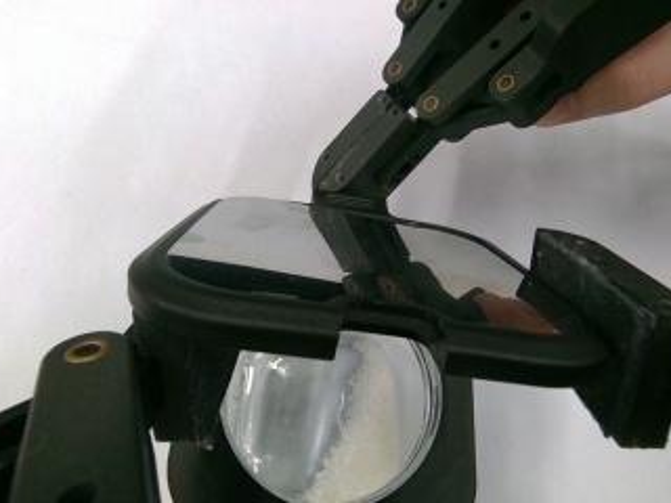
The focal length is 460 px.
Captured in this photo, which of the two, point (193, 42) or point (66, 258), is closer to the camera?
point (66, 258)

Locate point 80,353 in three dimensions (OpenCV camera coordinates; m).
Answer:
(-0.039, 0.016, 0.071)

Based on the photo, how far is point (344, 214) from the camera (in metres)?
0.136

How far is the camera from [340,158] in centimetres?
16.3

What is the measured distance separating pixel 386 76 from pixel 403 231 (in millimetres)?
68

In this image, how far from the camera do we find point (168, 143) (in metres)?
0.237

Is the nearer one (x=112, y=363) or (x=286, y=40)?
(x=112, y=363)

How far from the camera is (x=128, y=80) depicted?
24.9 cm

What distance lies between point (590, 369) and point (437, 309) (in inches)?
0.98

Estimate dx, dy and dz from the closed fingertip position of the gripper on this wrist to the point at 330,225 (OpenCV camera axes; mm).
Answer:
(-13, -9, 4)

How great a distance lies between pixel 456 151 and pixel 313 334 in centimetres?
21.4

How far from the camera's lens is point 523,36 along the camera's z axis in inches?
4.92

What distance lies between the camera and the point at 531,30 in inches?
4.85

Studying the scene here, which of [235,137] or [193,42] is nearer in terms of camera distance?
[235,137]

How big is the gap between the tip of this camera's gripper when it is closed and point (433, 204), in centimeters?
13.7

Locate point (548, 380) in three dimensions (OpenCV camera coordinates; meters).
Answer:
(0.032, 0.020, 0.069)

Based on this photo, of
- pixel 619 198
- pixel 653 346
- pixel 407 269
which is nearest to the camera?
pixel 653 346

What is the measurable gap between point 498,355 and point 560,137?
24.5cm

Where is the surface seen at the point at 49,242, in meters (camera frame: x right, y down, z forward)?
(-0.130, -0.004, 0.208)

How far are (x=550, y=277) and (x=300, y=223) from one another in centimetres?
5.7

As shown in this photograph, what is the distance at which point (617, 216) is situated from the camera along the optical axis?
0.251 meters

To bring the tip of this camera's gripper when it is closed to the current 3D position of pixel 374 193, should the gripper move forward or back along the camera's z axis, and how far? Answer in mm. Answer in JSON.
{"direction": "forward", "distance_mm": 48}

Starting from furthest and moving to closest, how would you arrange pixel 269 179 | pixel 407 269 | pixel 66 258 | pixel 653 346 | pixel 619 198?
pixel 619 198, pixel 269 179, pixel 66 258, pixel 407 269, pixel 653 346

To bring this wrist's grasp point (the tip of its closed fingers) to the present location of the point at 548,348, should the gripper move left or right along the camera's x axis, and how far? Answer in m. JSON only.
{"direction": "right", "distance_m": 0.020}

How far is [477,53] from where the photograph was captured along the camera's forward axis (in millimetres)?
134

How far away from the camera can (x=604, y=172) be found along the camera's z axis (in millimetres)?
262

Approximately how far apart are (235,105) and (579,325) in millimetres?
220
